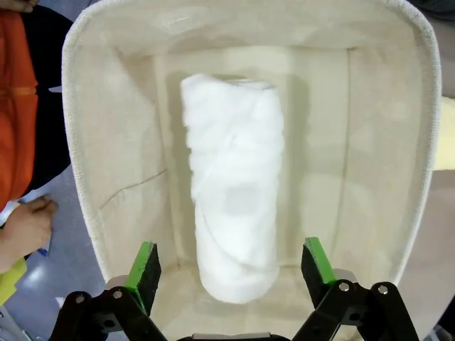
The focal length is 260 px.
Does the white towel @ 233,185 measure less than 0.04 metres from side to side? Yes or no?
no
